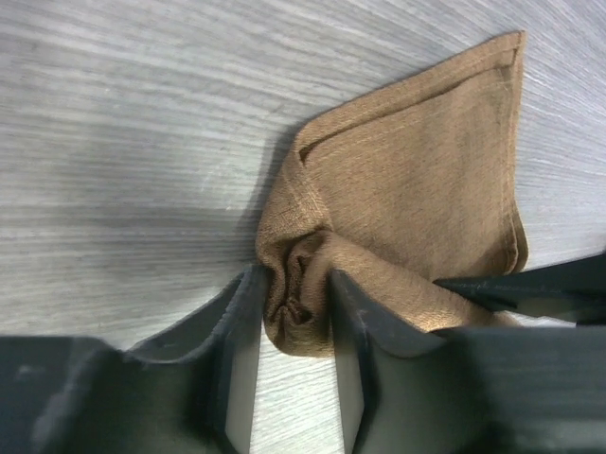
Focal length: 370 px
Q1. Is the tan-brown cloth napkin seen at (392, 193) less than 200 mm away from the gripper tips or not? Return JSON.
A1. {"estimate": true}

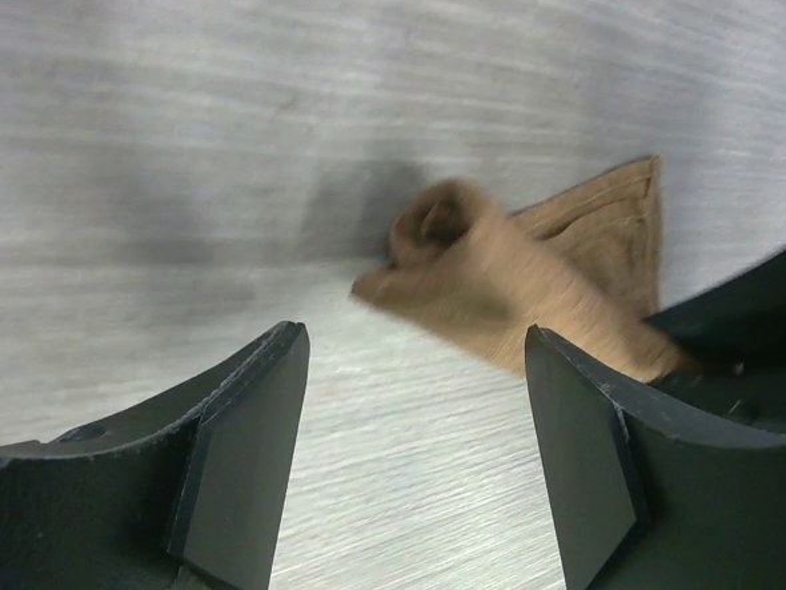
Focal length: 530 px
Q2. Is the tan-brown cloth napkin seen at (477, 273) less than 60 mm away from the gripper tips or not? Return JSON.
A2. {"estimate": true}

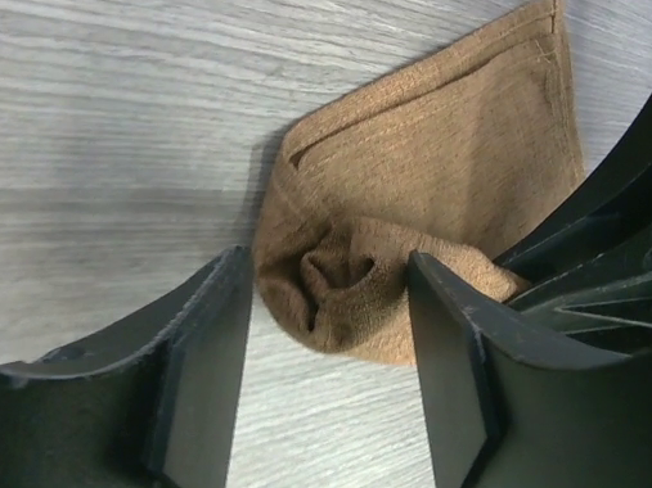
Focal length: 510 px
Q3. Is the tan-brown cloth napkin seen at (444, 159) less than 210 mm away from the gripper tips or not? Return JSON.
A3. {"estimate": true}

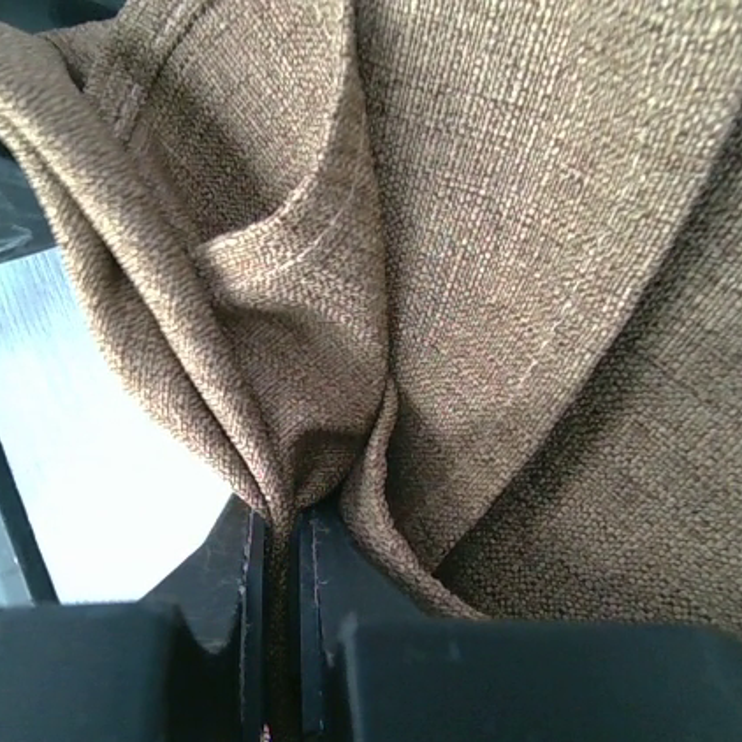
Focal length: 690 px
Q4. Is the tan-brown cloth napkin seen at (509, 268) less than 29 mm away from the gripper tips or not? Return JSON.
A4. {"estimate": false}

